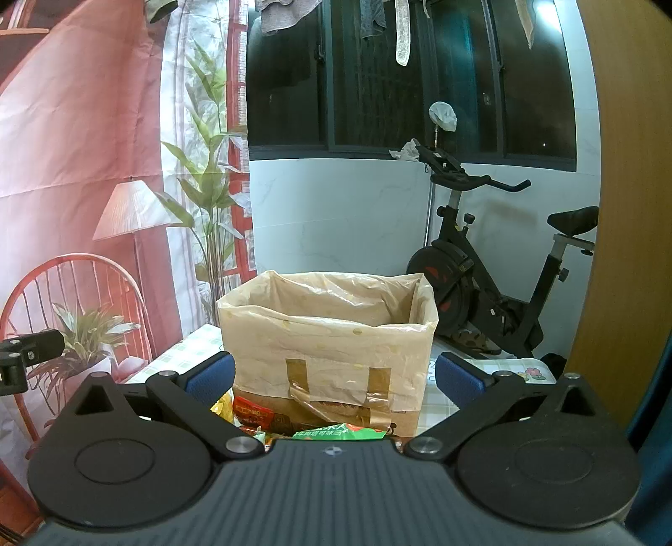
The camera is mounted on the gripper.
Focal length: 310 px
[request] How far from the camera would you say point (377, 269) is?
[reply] around 5.7ft
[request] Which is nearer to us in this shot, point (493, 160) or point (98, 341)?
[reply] point (98, 341)
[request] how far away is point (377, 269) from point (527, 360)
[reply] around 3.8ft
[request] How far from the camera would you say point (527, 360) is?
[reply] around 2.0ft
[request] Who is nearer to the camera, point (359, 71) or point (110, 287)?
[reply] point (110, 287)
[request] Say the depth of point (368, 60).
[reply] around 5.2ft
